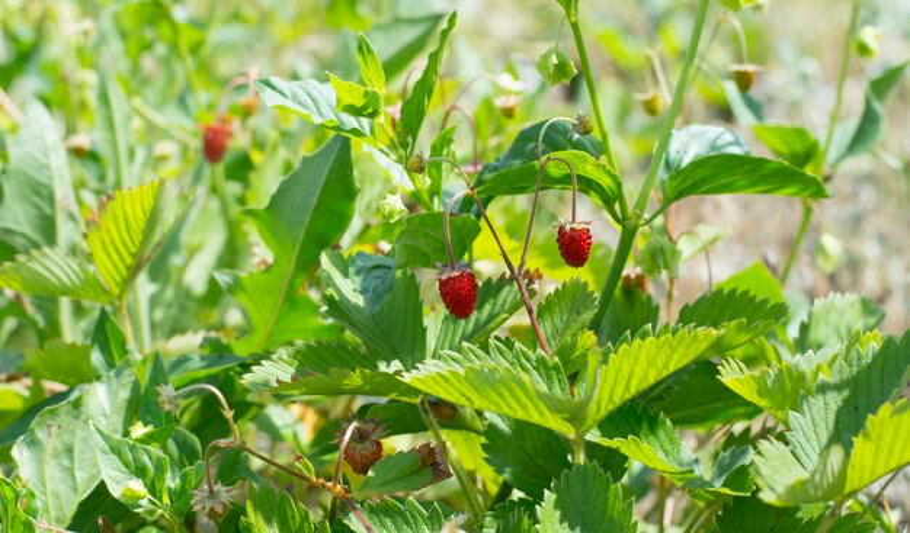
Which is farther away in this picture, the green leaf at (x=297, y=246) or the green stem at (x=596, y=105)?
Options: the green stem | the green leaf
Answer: the green leaf
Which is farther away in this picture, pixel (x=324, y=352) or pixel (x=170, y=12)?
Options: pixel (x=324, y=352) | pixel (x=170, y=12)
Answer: pixel (x=170, y=12)
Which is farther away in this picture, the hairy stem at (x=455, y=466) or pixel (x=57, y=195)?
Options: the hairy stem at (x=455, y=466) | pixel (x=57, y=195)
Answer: pixel (x=57, y=195)
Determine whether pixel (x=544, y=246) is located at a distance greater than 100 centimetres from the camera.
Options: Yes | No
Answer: No
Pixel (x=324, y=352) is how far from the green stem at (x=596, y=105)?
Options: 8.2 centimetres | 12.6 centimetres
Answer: 8.2 centimetres
